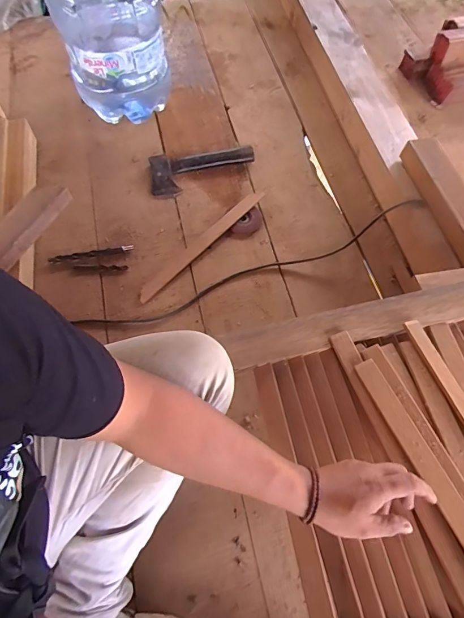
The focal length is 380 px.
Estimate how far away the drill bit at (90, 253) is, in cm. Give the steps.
Opposite edges: (47, 260), (133, 248)
Physical size ≈ 18.7 cm
Apparent size = √((133 - 47)² + (260 - 248)²) = 87 px
Depth = focal length × physical size / apparent size = 380 × 18.7 / 87 = 81.7 cm
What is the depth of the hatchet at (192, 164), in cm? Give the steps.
Opposite edges: (149, 172), (254, 161)
Physical size ≈ 25.7 cm
Apparent size = √((254 - 149)² + (172 - 161)²) = 106 px
Depth = focal length × physical size / apparent size = 380 × 25.7 / 106 = 92.1 cm
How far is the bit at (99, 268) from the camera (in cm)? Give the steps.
Opposite edges: (71, 266), (128, 268)
Physical size ≈ 12.2 cm
Apparent size = √((128 - 71)² + (268 - 266)²) = 57 px
Depth = focal length × physical size / apparent size = 380 × 12.2 / 57 = 81.3 cm
